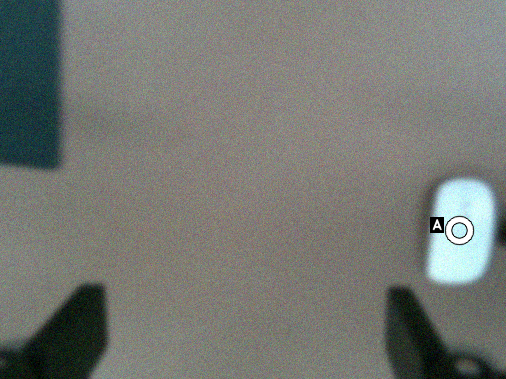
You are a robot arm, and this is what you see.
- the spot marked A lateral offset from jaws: right by 18.7cm
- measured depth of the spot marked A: 45.9cm
